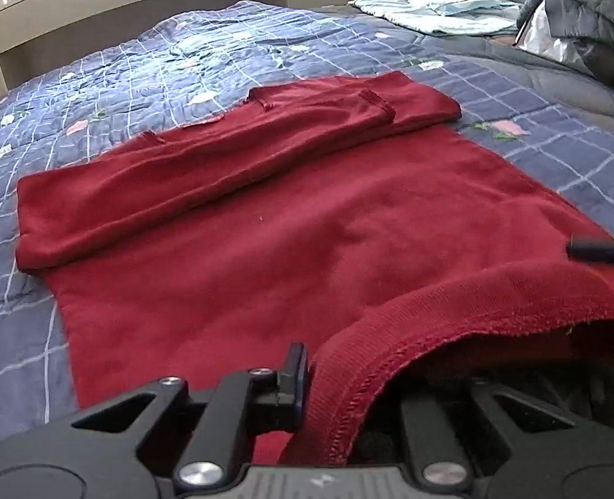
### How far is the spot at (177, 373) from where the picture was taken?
about 0.219 m

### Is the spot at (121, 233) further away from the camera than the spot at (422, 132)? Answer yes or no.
no

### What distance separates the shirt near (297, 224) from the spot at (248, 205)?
about 0.065 m

